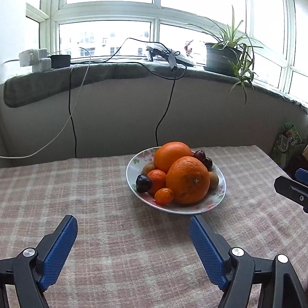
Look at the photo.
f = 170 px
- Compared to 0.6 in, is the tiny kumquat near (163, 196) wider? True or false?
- True.
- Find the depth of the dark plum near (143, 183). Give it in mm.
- 251 mm.
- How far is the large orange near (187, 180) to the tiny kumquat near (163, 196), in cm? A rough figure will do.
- 4 cm.
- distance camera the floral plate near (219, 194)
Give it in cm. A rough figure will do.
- 26 cm.
